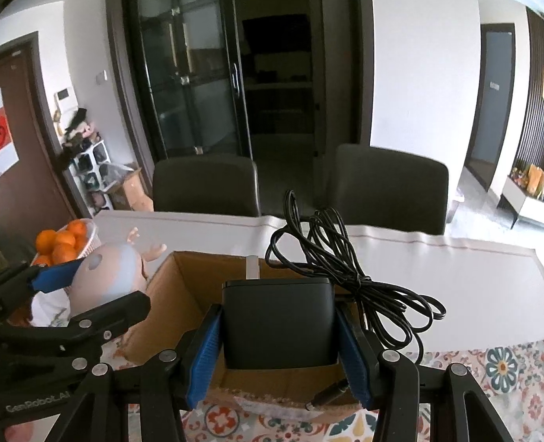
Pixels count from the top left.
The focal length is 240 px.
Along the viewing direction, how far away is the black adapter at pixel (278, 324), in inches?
3.9 inches.
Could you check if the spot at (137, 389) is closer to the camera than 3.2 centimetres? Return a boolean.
False
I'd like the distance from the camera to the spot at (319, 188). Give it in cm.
170.3 centimetres.
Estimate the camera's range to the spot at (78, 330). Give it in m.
0.074 metres.
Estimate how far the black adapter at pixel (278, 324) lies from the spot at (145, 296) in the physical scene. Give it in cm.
8.1 centimetres.
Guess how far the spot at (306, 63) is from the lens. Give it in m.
2.572 metres.
